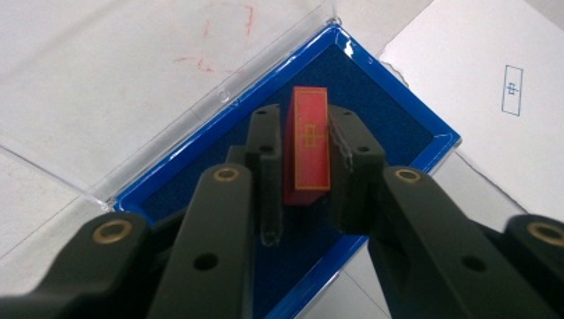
### distance from camera to the red block at 309,142? Use a full sentence.
The estimated depth of the red block at 309,142 from the camera is 4.1in.

### When you look at this picture and think about how far things are from the camera, which would you say is nearer, the blue-lined case at 395,124 or the surface at 133,228? Use a full sentence.
Depth-wise, of the blue-lined case at 395,124 and the surface at 133,228, the nearer is the surface at 133,228.

### I'm trying to figure out how much farther back the surface at 207,157 is than the surface at 257,168. Any idea? Use a full sentence.
How much farther the surface at 207,157 is than the surface at 257,168 from the camera: 1.8in.

### The surface at 516,103 — depth? Use a full sentence.
The estimated depth of the surface at 516,103 from the camera is 6.4in.

### Quick check: how far is the surface at 133,228 from the red block at 309,142? Use a full sentence.
The 3D distance between the surface at 133,228 and the red block at 309,142 comes to 2.4in.

### Tell me the distance from the camera to the surface at 356,81. Use a full sentence.
From where the picture was taken, the surface at 356,81 is about 5.7in away.

### How far are the surface at 356,81 and the blue-lined case at 395,124 from each other? Use a full sentence.
The Euclidean distance from the surface at 356,81 to the blue-lined case at 395,124 measures 1.1in.

### What's the camera's distance to the surface at 437,149? Tell me briefly.
The surface at 437,149 lies at roughly 5.4in from the camera.

